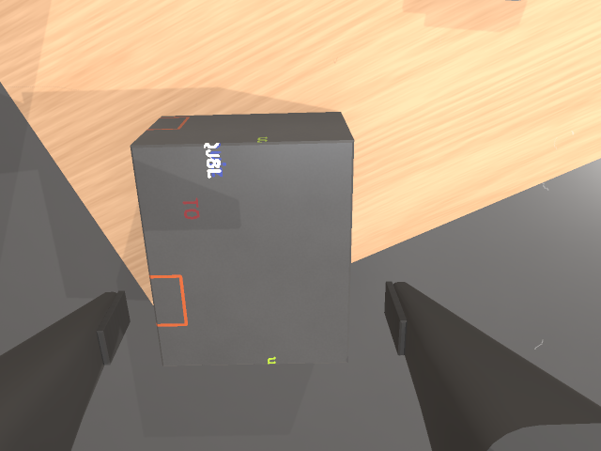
What's the distance from my viewpoint to the box seen at (248, 236)? [cm] A rough figure will do.

About 20 cm

Estimate the camera's range to the spot at pixel (226, 205). [cm] A rough figure will do.

About 19 cm

Estimate the real-world distance between the box seen at (248, 236) and the spot at pixel (280, 102). [cm] A rough figure will do.

About 7 cm

Measure the straight-line distance from the spot at pixel (339, 321) to the spot at pixel (463, 42). [cm] A rough figure will do.

About 13 cm

Is the spot at pixel (362, 407) less than 20 cm out from the lens? Return a boolean.

False

Depth of the spot at pixel (280, 102) from the viewer? [cm] A rough figure will do.

About 23 cm

What's the camera's distance to the spot at pixel (339, 321)? [cm] A rough figure will do.

About 22 cm

The spot at pixel (600, 378) is it farther from camera than the spot at pixel (463, 42)? Return a boolean.

True

